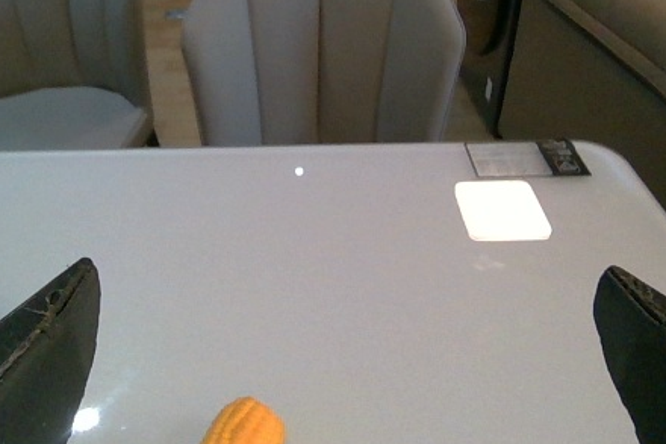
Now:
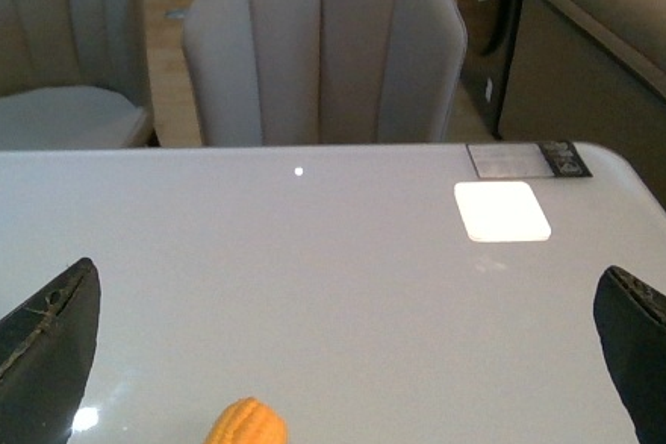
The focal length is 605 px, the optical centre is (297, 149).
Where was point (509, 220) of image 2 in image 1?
[509, 219]
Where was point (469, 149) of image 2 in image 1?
[468, 148]
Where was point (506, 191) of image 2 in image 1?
[506, 190]
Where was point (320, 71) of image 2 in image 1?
[319, 71]
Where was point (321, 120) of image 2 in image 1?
[320, 119]
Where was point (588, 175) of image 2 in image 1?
[586, 173]
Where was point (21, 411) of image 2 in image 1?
on the gripper
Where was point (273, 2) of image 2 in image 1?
[271, 2]
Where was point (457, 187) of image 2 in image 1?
[457, 186]
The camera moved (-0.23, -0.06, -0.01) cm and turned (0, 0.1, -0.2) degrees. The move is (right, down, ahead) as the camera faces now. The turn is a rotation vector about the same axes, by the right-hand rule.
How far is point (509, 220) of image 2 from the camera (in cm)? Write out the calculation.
In image 1: (509, 219)
Lens distortion: small
With the camera's turn undone = (509, 219) rotated by (0, -0.1, 0.2) degrees = (508, 220)
Disparity in x = 508 − 509 = -1 px, too small to triangulate
Depth ≈ 66.4 cm
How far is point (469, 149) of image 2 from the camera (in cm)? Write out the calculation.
In image 1: (468, 148)
Lens distortion: small
With the camera's turn undone = (468, 148) rotated by (0, -0.1, 0.2) degrees = (467, 149)
Disparity in x = 467 − 469 = -2 px, too small to triangulate
Depth ≈ 78.1 cm
